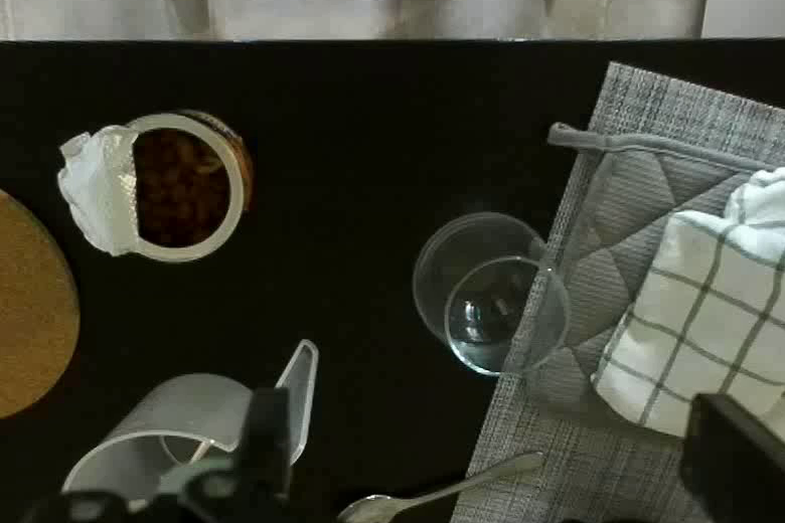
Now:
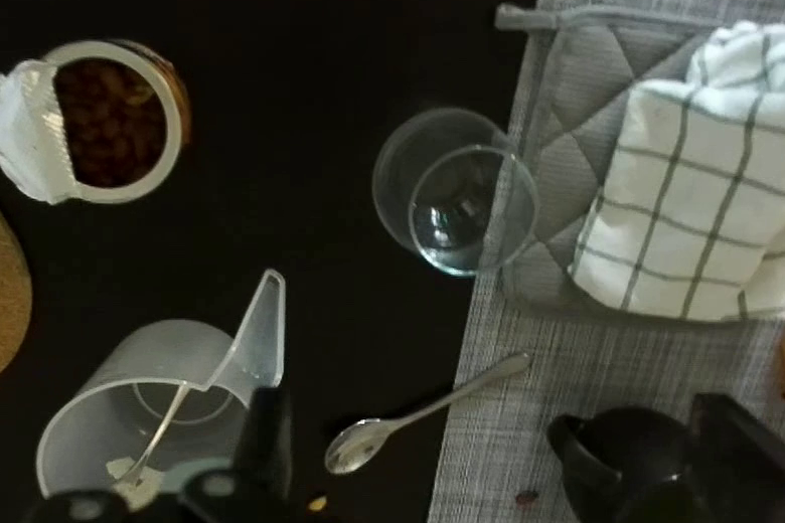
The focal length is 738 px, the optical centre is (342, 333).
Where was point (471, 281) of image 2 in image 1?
[495, 379]
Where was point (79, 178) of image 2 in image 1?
[141, 235]
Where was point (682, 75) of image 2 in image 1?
[721, 210]
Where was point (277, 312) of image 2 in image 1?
[307, 381]
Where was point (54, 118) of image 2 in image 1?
[129, 178]
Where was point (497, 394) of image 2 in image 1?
[508, 488]
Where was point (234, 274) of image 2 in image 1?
[273, 344]
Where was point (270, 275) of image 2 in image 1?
[305, 345]
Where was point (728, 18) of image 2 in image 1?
[770, 160]
